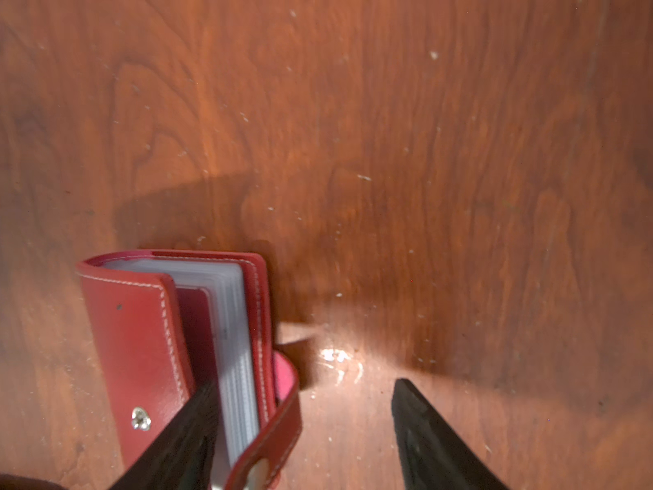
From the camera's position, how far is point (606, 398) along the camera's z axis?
9.8cm

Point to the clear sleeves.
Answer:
(236, 339)

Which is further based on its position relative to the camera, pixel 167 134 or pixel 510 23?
pixel 167 134

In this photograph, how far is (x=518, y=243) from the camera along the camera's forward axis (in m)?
0.094

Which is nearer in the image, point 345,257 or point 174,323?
point 174,323

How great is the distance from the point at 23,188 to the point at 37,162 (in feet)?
0.065

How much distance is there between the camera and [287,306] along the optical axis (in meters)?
0.116

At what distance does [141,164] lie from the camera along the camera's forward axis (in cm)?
11.7

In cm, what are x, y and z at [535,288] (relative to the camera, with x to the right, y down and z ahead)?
(6.8, 1.3, 9.6)

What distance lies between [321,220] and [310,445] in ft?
0.318

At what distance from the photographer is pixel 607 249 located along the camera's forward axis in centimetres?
9.0

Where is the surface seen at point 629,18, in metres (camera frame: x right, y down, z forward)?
(0.079, -0.056, 0.078)

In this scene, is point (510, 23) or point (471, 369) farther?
point (471, 369)

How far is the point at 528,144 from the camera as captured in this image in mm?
88

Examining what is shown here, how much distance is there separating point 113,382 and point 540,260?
15.3 centimetres

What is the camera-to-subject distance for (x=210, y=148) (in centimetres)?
10.9

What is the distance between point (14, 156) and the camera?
13.3cm

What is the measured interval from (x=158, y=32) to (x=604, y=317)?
0.605 ft
